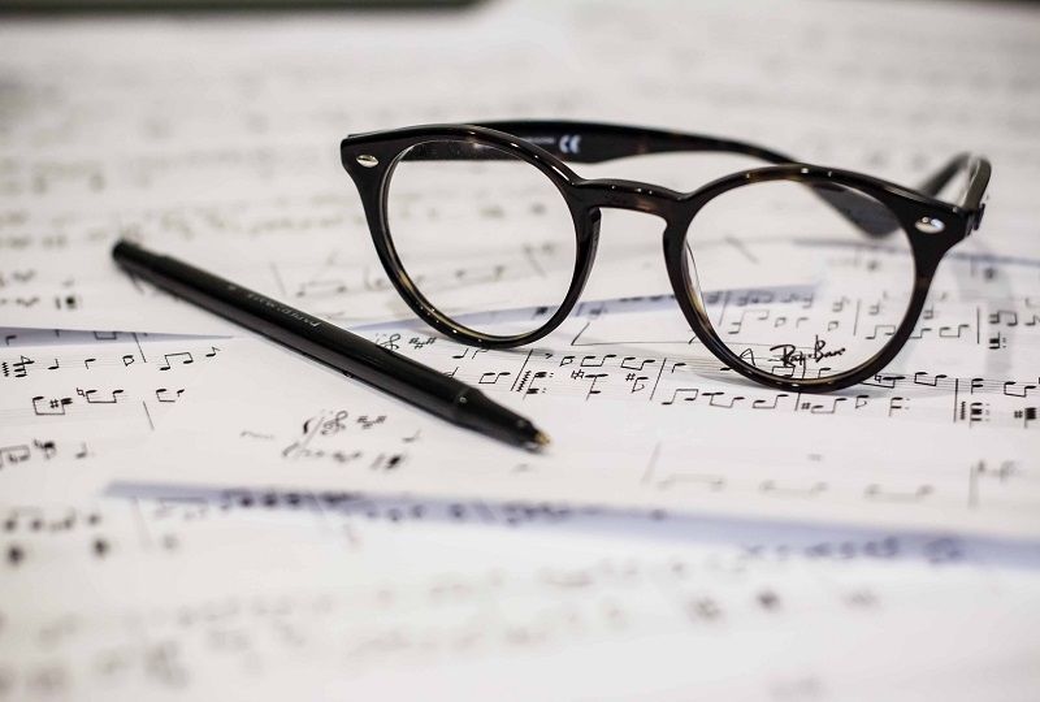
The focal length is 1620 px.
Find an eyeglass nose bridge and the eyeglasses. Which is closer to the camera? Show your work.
Eyeglass nose bridge: pixel (628, 196), depth ≈ 35.0 cm
Eyeglasses: pixel (720, 241), depth ≈ 41.1 cm
Comparison: 35.0 < 41.1
Closer to the camera: eyeglass nose bridge
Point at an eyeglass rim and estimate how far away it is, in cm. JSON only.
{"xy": [674, 230], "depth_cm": 35.1}
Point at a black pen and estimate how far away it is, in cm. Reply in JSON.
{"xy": [330, 346], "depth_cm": 35.1}
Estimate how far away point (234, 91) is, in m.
0.543
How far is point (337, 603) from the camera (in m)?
0.292
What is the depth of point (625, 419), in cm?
33.3
